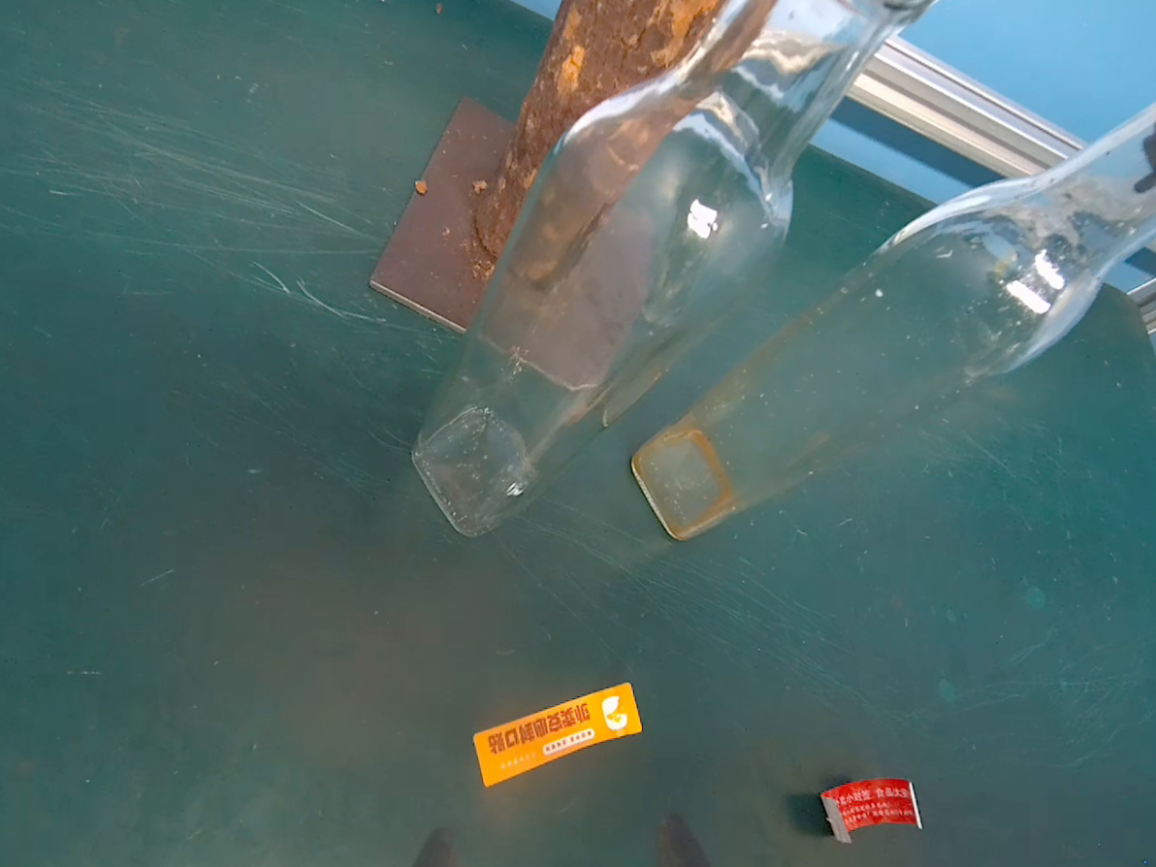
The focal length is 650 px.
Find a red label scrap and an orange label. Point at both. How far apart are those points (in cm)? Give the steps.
Red label scrap: pixel (865, 802), depth ≈ 32.6 cm
Orange label: pixel (594, 718), depth ≈ 30.1 cm
Difference in the image plane ≈ 14.6 cm
Depth difference = 32.6 - 30.1 = 2.5 cm
Distance = sqrt(difference in the image plane^2 + depth difference^2) = sqrt(14.6^2 + 2.5^2) = 14.8 cm
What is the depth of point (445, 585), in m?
0.295
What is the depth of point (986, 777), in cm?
37.7
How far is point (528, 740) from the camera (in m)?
0.288
